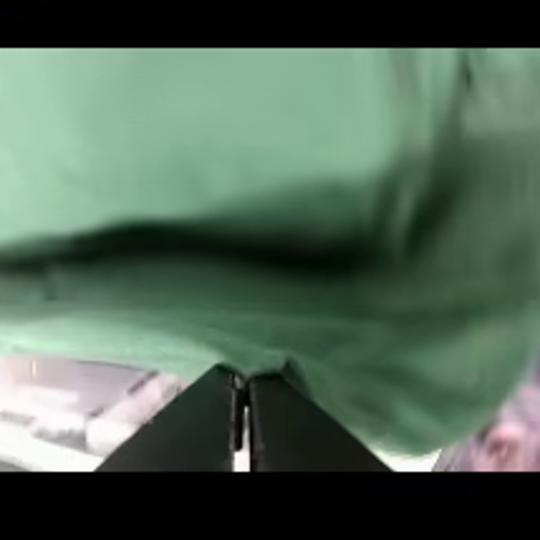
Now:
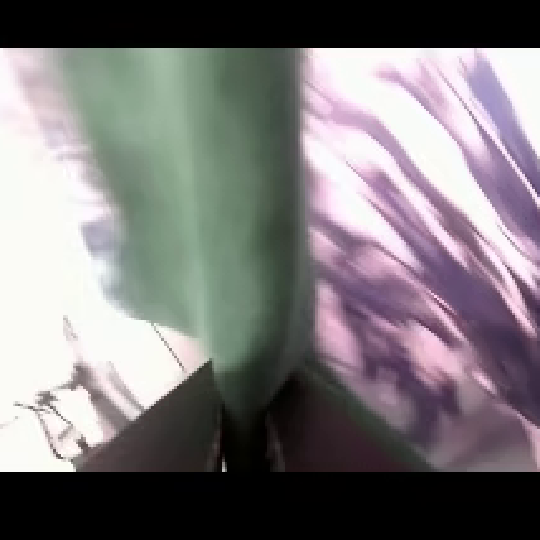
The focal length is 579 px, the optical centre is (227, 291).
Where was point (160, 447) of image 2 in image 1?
on the gripper
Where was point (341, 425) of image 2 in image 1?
on the gripper
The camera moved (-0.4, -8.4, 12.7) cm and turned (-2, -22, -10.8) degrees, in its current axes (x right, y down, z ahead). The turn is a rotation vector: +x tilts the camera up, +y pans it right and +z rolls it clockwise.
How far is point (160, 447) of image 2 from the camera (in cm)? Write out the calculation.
Match in image 1: it moves with the camera, so can't triangulate
Estimated depth ≈ 10.5 cm
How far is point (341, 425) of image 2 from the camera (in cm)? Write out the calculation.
Match in image 1: it moves with the camera, so can't triangulate
Estimated depth ≈ 11.9 cm
